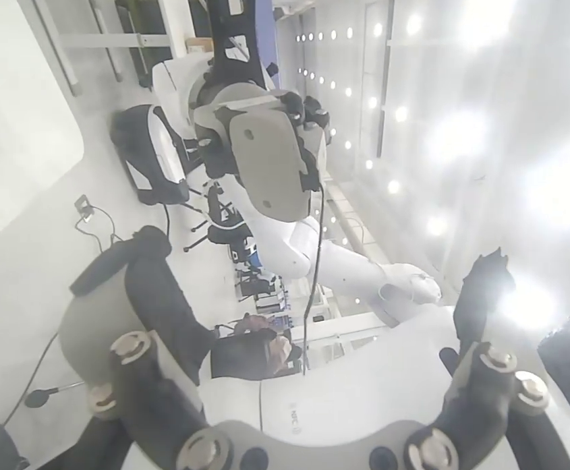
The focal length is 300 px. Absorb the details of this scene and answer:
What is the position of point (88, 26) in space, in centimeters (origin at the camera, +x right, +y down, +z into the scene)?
(-121.2, -131.5, 218.6)

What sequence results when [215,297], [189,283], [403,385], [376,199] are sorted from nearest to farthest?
1. [403,385]
2. [189,283]
3. [215,297]
4. [376,199]

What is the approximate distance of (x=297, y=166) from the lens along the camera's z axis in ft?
0.474

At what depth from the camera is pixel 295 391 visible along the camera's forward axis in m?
0.402

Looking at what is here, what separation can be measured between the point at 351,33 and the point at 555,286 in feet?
20.039

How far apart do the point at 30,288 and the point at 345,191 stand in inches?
245.59

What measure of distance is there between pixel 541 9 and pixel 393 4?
108.10 inches

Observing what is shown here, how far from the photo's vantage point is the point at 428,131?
16.124ft

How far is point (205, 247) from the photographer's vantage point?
12.809ft

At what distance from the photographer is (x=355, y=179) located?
6937mm

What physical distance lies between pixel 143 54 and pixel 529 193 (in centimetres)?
444.1

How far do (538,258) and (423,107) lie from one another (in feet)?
9.980

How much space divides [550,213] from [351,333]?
3757 millimetres

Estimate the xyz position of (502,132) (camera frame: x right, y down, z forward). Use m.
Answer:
(2.965, -1.387, 3.754)

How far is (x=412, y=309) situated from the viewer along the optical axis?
21.48 inches

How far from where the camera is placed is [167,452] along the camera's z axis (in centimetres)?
6.7

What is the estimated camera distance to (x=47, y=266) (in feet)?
4.874

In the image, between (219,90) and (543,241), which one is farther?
(543,241)

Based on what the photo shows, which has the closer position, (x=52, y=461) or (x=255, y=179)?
(x=255, y=179)

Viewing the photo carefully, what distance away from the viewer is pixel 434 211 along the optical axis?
4986mm

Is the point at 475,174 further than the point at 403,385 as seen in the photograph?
Yes

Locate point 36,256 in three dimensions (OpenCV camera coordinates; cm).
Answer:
(-103.1, 9.8, 144.0)

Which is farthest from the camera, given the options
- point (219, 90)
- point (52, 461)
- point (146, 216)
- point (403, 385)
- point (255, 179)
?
point (146, 216)
